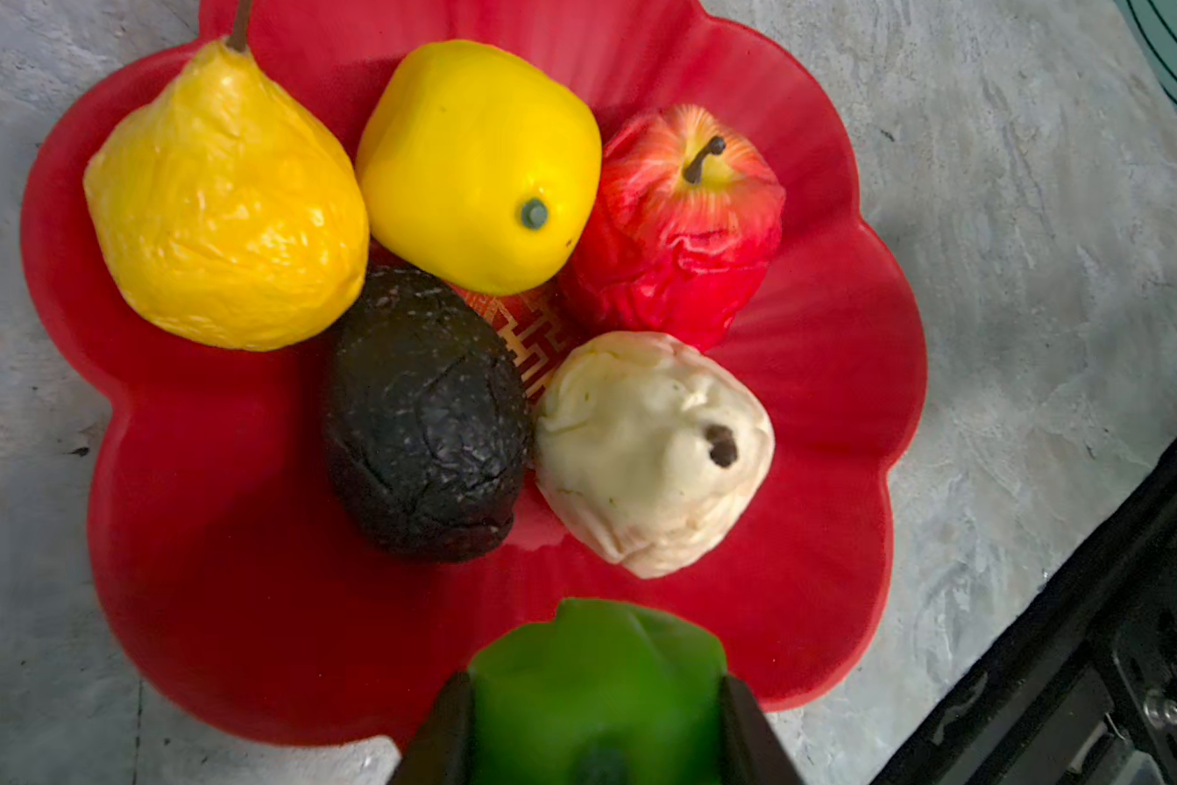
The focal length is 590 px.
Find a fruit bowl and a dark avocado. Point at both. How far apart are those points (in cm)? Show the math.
Fruit bowl: pixel (302, 639), depth ~ 13.7 cm
Dark avocado: pixel (431, 427), depth ~ 14.0 cm
Difference across the image ~ 5.4 cm
Depth difference = 14.0 - 13.7 = 0.3 cm
Total distance = sqrt(difference across the image**2 + depth difference**2) = sqrt(5.4**2 + 0.3**2) = 5.4 cm
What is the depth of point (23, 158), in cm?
17.3
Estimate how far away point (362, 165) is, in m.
0.15
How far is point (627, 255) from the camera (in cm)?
16.7
